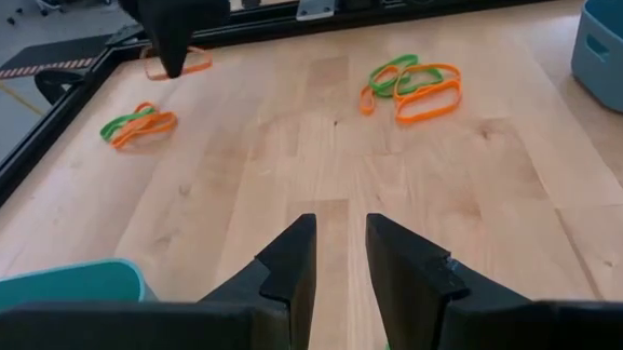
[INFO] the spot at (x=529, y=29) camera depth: 38.0 centimetres.
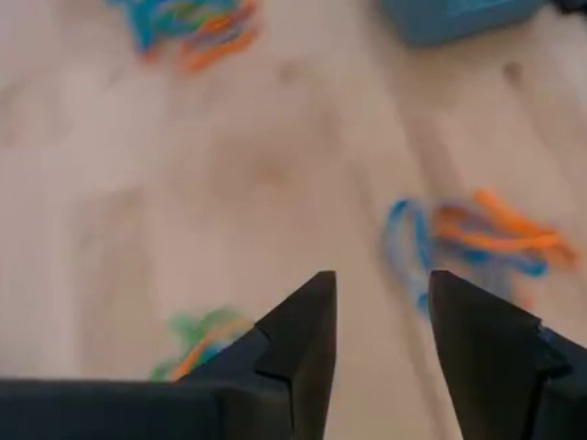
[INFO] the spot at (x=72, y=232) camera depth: 29.6 centimetres.
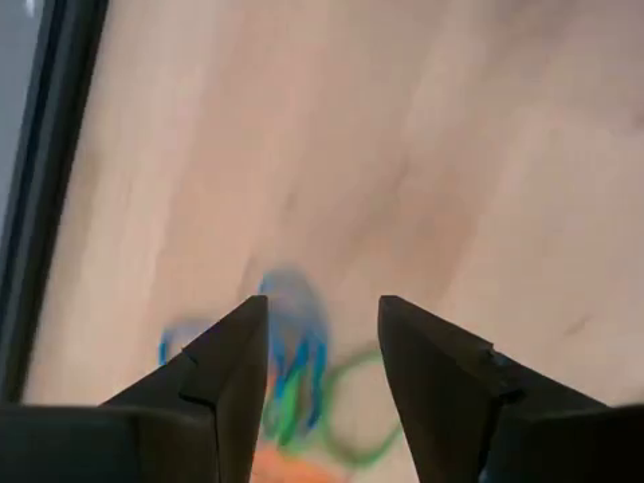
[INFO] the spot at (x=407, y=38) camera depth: 18.8 centimetres.
